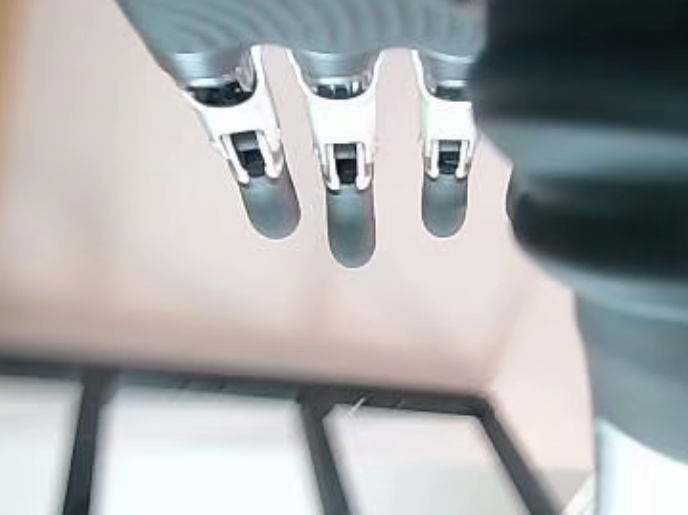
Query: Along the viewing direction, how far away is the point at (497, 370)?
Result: Maybe 81.6 cm.
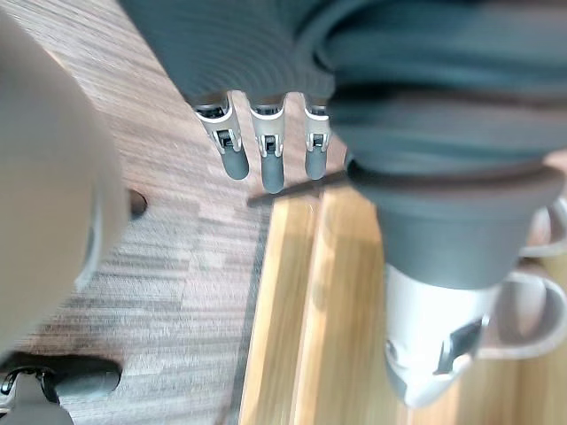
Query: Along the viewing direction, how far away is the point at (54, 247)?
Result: Maybe 13.6 cm.
